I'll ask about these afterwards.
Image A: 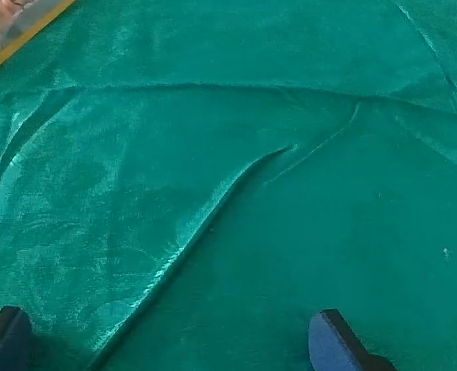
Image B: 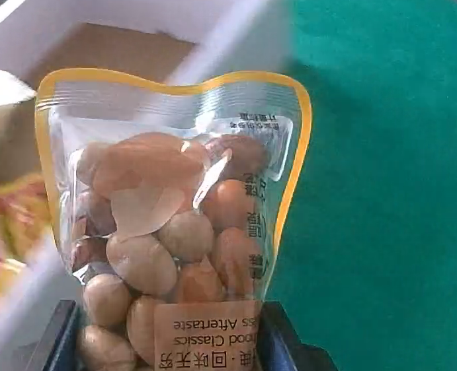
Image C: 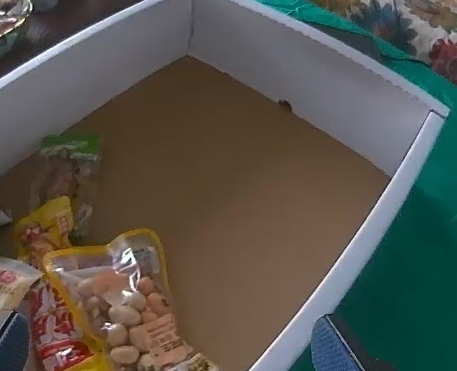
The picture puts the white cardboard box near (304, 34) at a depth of 372mm.
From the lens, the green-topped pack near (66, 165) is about 352mm away.
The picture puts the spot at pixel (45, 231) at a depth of 306mm.
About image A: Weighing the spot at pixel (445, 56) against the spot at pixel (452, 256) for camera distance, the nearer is the spot at pixel (452, 256).
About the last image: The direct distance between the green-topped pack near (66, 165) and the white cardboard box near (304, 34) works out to 258mm.
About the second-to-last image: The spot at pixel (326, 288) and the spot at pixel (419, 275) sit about 76mm from each other.
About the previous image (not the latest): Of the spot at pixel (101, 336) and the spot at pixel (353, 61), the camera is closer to the spot at pixel (101, 336).
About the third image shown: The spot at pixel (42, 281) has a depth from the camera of 275mm.
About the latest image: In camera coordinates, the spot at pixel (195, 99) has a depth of 442mm.
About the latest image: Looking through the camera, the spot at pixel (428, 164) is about 420mm away.
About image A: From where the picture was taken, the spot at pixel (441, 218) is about 160mm away.
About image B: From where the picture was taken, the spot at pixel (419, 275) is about 283mm away.
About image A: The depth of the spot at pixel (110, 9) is 247mm.
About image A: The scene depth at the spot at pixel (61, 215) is 139mm.
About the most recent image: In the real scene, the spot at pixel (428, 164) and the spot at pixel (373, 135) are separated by 89mm, point to point.
